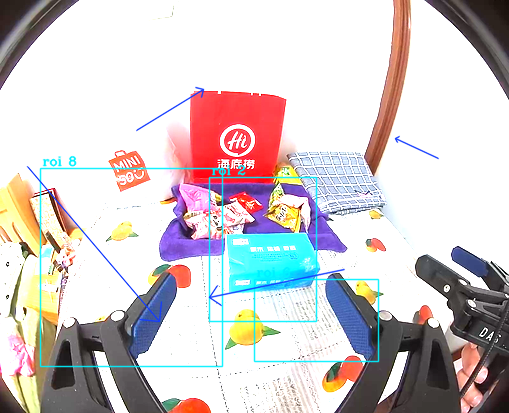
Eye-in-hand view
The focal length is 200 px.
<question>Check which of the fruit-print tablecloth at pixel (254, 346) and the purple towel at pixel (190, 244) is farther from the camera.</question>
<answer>purple towel</answer>
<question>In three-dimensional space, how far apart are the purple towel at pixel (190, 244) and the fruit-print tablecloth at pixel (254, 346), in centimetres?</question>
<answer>20.8</answer>
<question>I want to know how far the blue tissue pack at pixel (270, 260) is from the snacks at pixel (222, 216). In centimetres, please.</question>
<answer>13.9</answer>
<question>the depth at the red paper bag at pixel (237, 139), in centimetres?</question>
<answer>44.2</answer>
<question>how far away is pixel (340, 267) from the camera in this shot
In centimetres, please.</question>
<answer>38.3</answer>
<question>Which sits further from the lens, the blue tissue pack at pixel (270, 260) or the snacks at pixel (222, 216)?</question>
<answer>snacks</answer>
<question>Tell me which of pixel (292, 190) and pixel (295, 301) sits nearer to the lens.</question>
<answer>pixel (295, 301)</answer>
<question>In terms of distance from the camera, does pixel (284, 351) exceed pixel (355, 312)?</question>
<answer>Yes</answer>
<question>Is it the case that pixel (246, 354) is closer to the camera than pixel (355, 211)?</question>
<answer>Yes</answer>
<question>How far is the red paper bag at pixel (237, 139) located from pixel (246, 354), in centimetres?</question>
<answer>44.0</answer>
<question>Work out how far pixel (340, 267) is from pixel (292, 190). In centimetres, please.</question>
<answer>25.3</answer>
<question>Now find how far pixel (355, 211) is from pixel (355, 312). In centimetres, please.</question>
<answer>55.0</answer>
